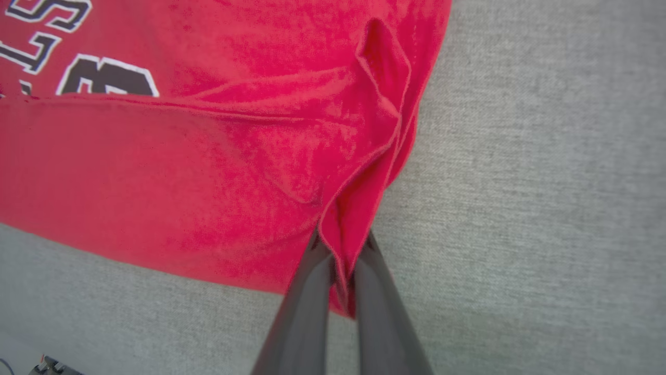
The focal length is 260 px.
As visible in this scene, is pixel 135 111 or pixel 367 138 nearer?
pixel 367 138

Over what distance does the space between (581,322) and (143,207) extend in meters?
0.20

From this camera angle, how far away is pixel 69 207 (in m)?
0.14

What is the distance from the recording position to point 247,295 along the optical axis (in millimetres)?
120

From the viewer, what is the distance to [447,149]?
0.335ft

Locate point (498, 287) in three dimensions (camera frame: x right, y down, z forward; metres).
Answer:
(0.064, 0.039, 0.097)

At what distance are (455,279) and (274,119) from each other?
0.10 meters

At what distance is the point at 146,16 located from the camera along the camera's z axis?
0.420 ft

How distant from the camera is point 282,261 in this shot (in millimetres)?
113

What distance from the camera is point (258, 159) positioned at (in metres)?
0.11

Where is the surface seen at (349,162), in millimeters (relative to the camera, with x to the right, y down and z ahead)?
(7, -10, 103)

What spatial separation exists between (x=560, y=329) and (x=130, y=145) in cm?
20.6

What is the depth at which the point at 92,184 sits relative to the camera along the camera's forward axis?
13.3 cm

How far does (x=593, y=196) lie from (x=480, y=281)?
2.05 inches

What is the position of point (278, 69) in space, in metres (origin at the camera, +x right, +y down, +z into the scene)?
(-0.024, -0.052, 0.114)

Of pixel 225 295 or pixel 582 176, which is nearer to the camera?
pixel 582 176

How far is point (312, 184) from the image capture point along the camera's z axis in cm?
10.7

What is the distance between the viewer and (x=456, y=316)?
3.97 inches

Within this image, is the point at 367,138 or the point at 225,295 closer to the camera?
the point at 367,138

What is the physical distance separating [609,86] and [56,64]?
279 millimetres

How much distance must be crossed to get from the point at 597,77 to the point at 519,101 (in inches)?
1.20
